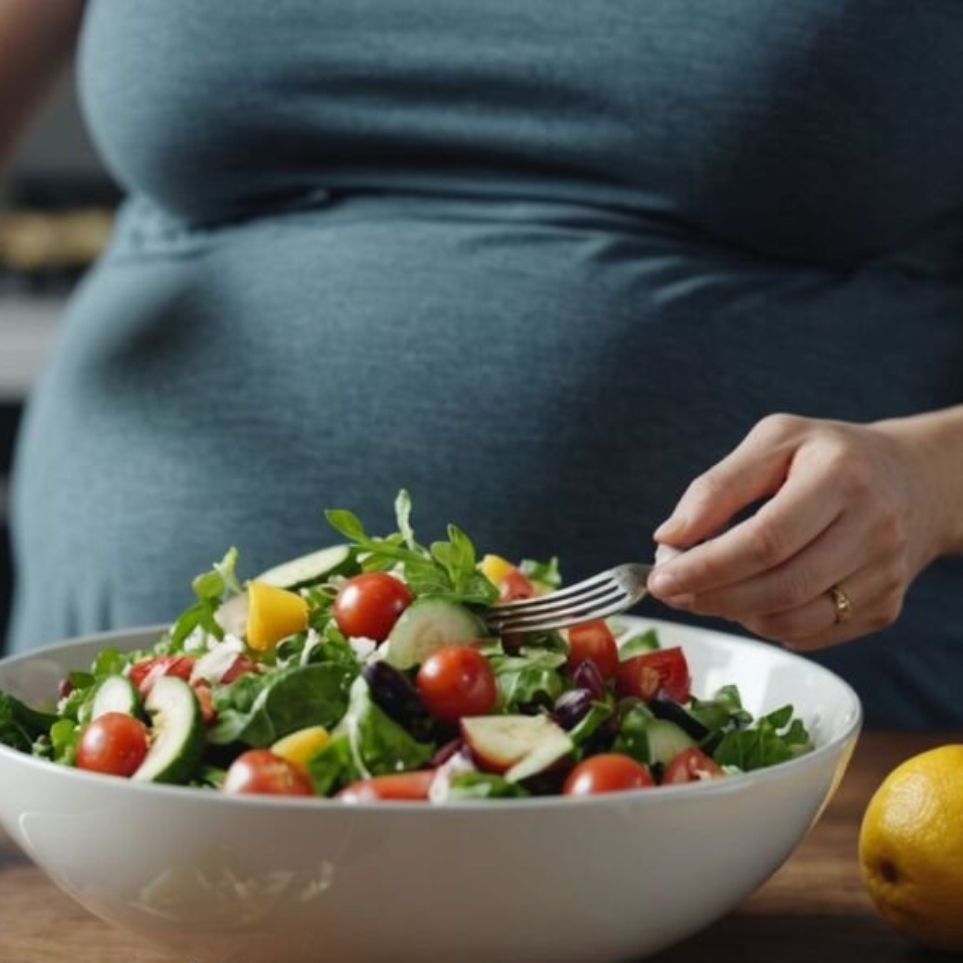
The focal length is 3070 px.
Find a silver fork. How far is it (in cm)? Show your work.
Location: (572, 601)
Endpoints: (488, 626), (650, 572)
Size in the image = √((650 − 488)² + (626 − 572)²) = 171 px
Physical size ≈ 5.7 cm
Distance = focal length × physical size ÷ size in the image = 3070 × 5.7 ÷ 171 = 102.3 cm
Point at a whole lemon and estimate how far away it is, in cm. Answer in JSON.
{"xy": [946, 841], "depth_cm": 99.9}
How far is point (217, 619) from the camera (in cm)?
107.4
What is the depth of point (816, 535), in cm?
104.3
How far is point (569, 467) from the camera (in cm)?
130.1
